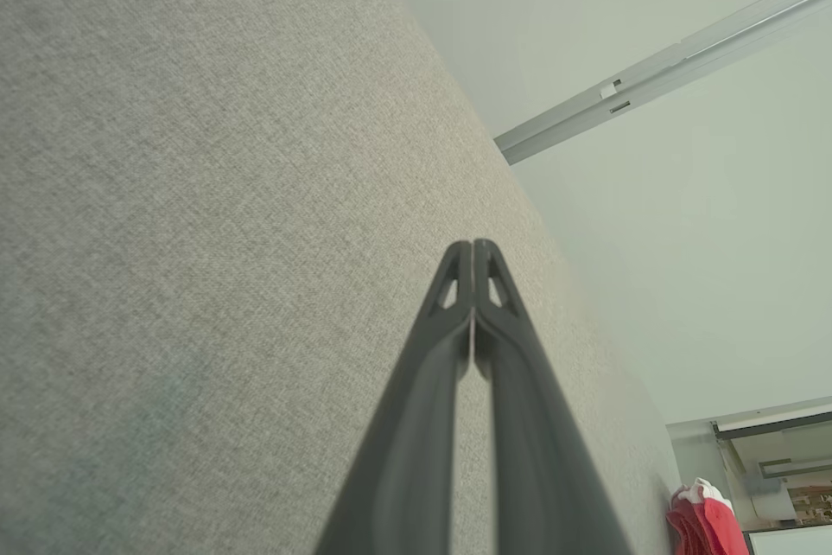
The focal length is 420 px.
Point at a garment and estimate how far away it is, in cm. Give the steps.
Location: (706, 524)
Endpoints: (673, 528), (734, 514)
Apparent size = √((734 − 673)² + (528 − 514)²) = 63 px
Physical size ≈ 6.7 cm
Distance from the camera = focal length × physical size / apparent size = 420 × 6.7 / 63 = 44.7 cm
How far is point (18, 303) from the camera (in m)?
0.106
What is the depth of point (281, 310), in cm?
16.6
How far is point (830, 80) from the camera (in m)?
0.624
